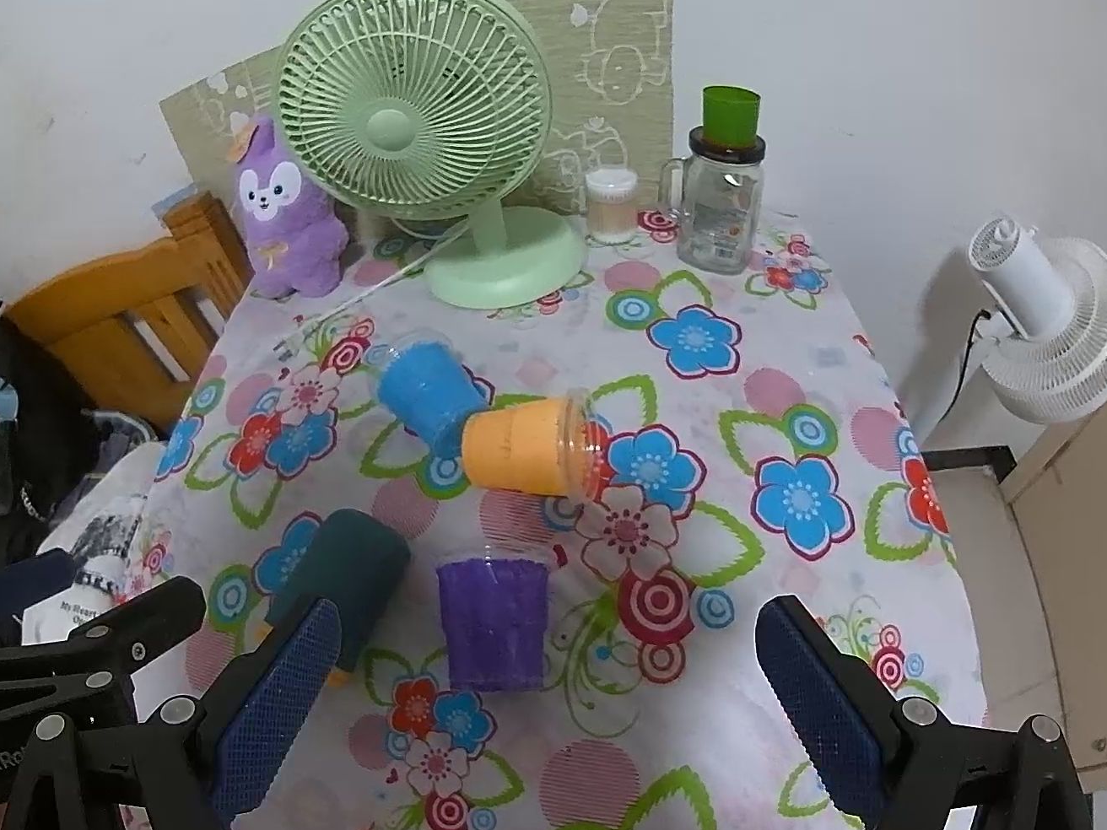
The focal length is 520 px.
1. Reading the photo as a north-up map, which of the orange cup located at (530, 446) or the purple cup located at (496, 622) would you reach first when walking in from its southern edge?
the purple cup
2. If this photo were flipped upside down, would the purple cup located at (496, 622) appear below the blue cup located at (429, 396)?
no
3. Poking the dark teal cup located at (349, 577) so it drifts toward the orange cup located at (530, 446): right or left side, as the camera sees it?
left
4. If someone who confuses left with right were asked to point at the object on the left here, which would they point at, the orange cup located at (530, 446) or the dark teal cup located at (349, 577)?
the orange cup
